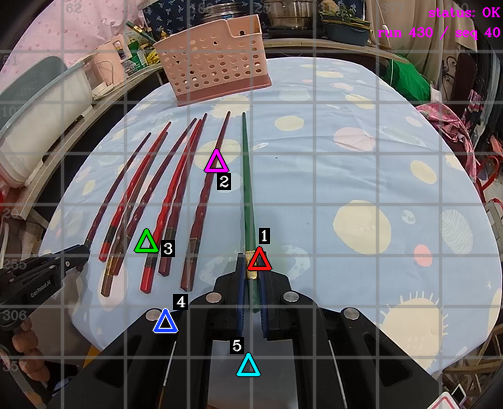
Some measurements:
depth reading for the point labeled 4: 6 centimetres
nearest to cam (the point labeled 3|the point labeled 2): the point labeled 3
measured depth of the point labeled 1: 12 centimetres
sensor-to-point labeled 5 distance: 9 centimetres
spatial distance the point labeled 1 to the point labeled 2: 12 centimetres
